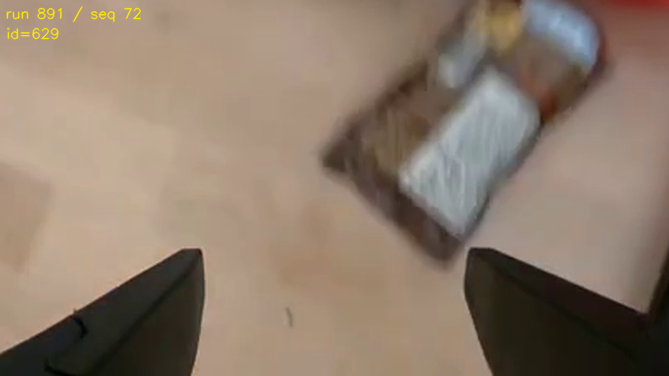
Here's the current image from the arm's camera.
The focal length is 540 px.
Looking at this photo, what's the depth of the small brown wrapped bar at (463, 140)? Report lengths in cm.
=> 23.9
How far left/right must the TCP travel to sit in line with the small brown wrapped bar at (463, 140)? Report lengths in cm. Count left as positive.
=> -7.1
